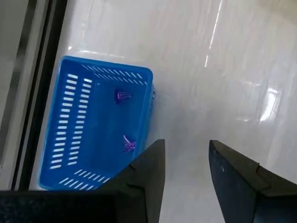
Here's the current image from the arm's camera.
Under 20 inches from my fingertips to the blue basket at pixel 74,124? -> yes
